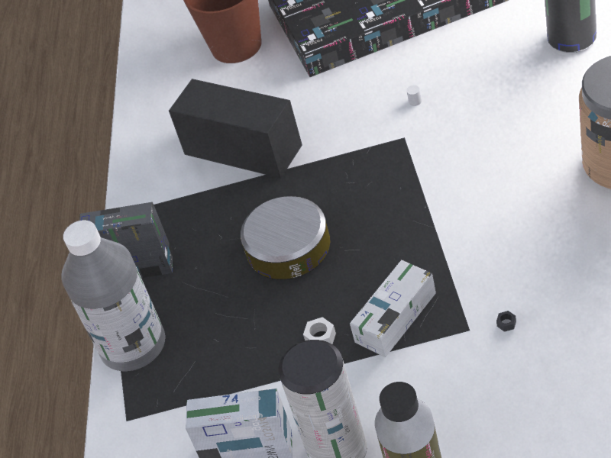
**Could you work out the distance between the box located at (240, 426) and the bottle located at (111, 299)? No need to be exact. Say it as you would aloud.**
Seventeen centimetres.

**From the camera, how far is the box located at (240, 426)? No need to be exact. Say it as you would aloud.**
One hundred seventeen centimetres.

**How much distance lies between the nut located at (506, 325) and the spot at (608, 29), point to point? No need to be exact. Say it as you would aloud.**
Forty-two centimetres.

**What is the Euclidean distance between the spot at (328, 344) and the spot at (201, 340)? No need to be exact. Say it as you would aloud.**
Twenty-three centimetres.

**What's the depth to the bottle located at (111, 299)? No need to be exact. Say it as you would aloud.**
One hundred twenty-three centimetres.

